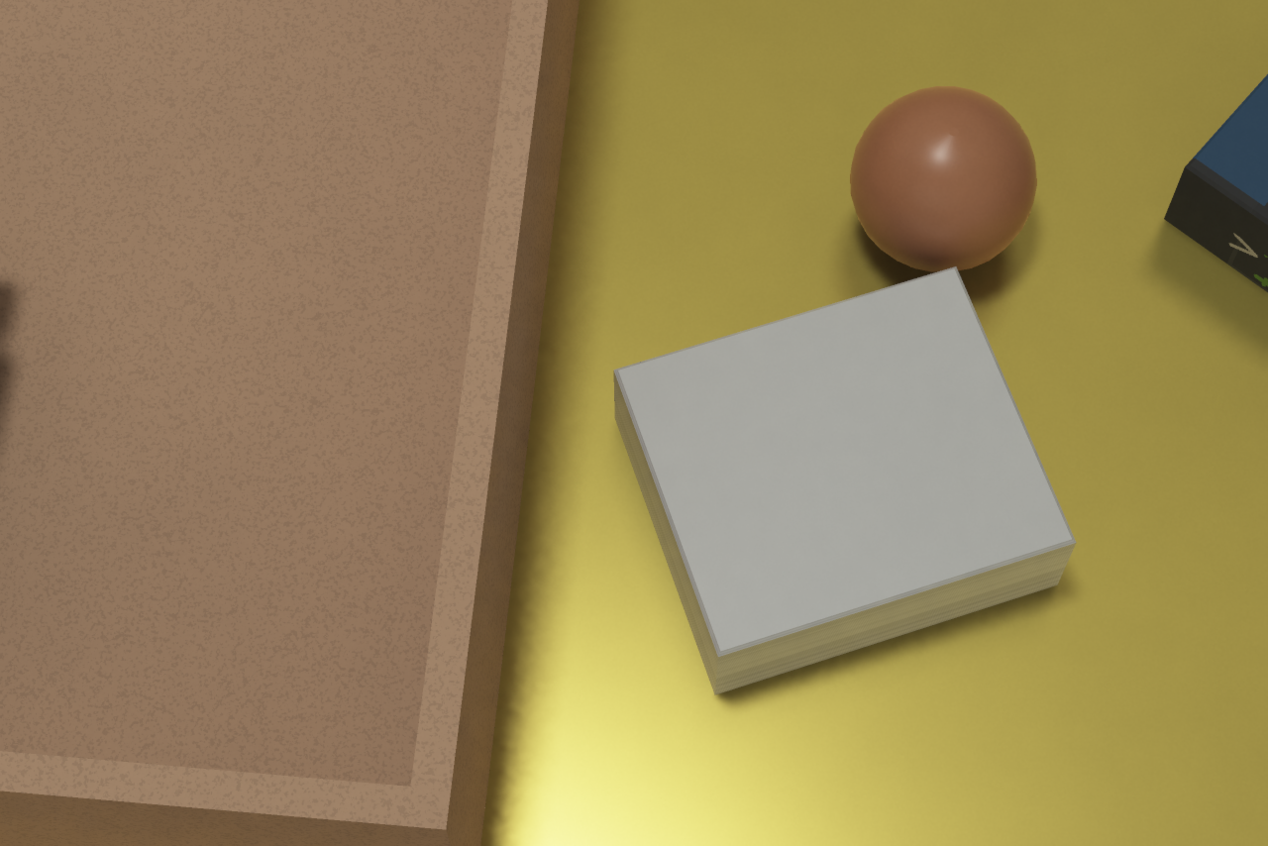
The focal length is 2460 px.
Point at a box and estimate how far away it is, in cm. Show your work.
Pixel: (839, 478)
Opposite edges: (656, 534), (1021, 417)
Size in pixels = √((1021 - 656)² + (534 - 417)²) = 383 px
Physical size ≈ 8.4 cm
Distance from the camera = focal length × physical size / size in pixels = 2460 × 8.4 / 383 = 54.0 cm
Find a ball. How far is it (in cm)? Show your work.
Pixel: (943, 178)
Opposite edges: (877, 245), (1008, 113)
Size in pixels = √((1008 - 877)² + (245 - 113)²) = 186 px
Physical size ≈ 4.2 cm
Distance from the camera = focal length × physical size / size in pixels = 2460 × 4.2 / 186 = 55.5 cm
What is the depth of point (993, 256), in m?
0.563
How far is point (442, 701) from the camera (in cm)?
46.1
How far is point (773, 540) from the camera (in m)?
0.524
